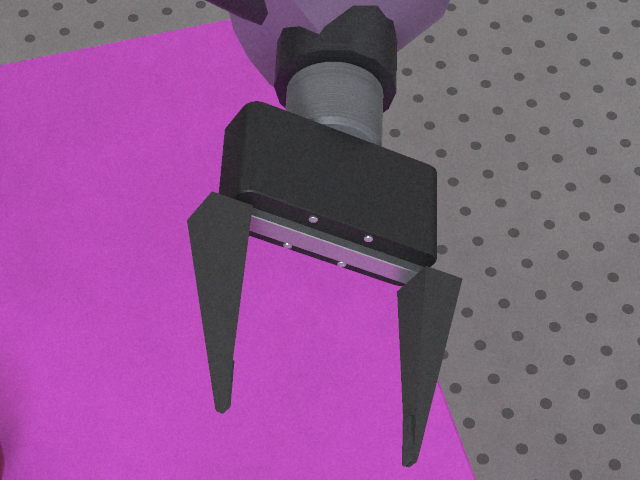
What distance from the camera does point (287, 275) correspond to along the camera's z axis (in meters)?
1.112

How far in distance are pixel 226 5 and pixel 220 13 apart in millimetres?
1266

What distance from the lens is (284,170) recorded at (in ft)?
2.776

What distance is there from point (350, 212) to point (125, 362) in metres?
0.278

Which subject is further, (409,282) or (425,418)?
(409,282)

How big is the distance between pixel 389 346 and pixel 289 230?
0.839 feet

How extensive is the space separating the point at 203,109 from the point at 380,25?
30.3cm

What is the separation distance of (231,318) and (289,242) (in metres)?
0.077

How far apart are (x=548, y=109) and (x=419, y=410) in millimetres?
1327

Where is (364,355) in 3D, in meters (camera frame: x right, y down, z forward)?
(0.030, 0.078, 1.077)

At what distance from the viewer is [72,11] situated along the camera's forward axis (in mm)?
2183

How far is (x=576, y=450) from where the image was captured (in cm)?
182.1

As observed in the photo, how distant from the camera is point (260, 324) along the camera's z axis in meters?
1.089

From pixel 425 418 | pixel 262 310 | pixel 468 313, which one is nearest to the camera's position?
pixel 425 418

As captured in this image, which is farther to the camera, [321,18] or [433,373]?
[321,18]

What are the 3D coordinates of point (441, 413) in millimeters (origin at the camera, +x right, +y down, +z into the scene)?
(81, 115, 1053)

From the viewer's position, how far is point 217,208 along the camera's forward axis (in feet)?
2.681

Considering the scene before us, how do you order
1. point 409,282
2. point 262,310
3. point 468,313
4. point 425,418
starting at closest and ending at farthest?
point 425,418, point 409,282, point 262,310, point 468,313

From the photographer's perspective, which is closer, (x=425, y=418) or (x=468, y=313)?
(x=425, y=418)

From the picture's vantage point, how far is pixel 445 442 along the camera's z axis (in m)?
1.041

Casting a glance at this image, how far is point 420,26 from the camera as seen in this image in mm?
962

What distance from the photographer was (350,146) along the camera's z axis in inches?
34.62

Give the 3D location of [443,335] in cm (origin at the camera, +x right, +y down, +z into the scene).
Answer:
(6.6, 5.1, 85.5)
